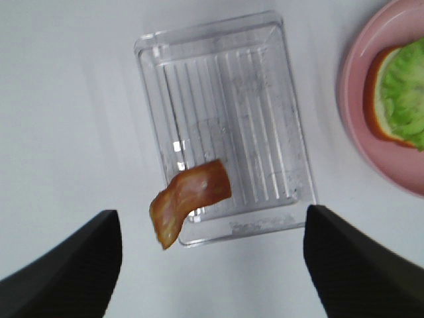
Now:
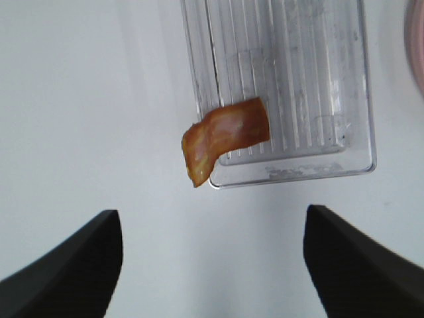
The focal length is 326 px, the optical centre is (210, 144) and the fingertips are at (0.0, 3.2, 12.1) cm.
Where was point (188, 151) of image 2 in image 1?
[156, 218]
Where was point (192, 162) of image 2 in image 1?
[160, 227]
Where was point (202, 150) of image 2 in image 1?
[169, 213]
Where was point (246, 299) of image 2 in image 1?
out of view
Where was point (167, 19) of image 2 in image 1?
[134, 96]
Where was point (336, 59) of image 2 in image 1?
[281, 125]
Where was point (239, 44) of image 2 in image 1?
[198, 114]
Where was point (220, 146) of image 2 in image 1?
[188, 205]
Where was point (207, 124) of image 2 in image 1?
[173, 188]
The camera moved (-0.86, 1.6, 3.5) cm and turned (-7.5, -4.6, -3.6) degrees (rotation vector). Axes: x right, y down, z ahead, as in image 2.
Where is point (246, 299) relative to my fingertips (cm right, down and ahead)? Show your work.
Same point in image 1: out of view, so can't triangulate
Depth by eye ≈ 33.5 cm
Right of the camera ≈ 3.6 cm
Down from the camera ≈ 15.8 cm
Offset = (right, down, depth) - fingertips = (3.6, 15.8, 33.5) - (0.0, 3.2, 12.1) = (3.6, 12.6, 21.4) cm
Between the fingers? no
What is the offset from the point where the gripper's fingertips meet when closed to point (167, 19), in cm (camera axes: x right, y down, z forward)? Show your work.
Same point in image 1: (134, 96)
Lens distortion: small
With the camera's turn undone = (134, 96) rotated by (7.5, 4.6, 3.6) degrees = (164, 48)
Parallax in y = 48 - 19 = 29 px
Pixels from centre = 48 - 144 = -96 px
Depth = (focal length * move down - pixels from centre * move ahead) / parallax = (326 * 1.6 - (-96) * 3.5) / 29 = (521.6 - (-336)) / 29 = 857.6 / 29 = 29.6 cm
Right of the camera = (x - centre x) * depth / focal length = (167 - 210) * 29.6 / 326 = -3.9 cm
Down from the camera = (y - centre y) * depth / focal length = (19 - 144) * 29.6 / 326 = -11.3 cm
Offset = (right, down, depth) - fingertips = (-3.9, -11.3, 29.6) - (0.0, 3.2, 12.1) = (-3.9, -14.5, 17.5) cm
Between the fingers? no
